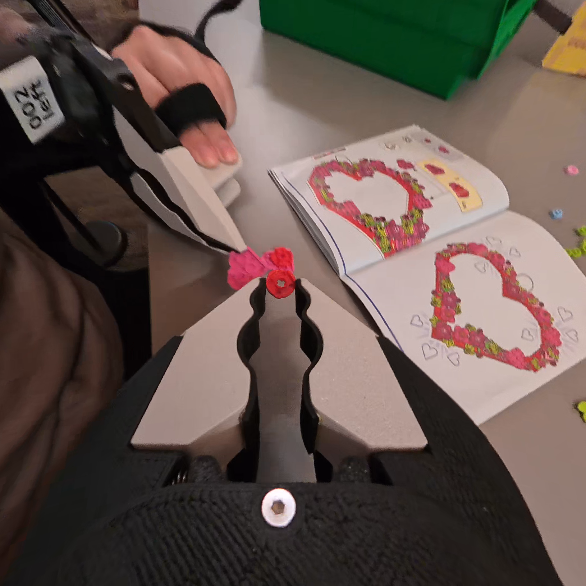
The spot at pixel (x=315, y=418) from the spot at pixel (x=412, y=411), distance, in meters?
Roughly 0.024 m
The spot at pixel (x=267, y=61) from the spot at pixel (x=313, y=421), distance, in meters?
Roughly 0.430 m
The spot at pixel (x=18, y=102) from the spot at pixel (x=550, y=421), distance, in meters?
Roughly 0.372 m
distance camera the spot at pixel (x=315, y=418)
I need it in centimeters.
Roughly 6.9 cm
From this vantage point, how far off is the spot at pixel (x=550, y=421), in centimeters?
Roughly 18.0 cm
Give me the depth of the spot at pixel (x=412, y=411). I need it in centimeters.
Roughly 7.1 cm
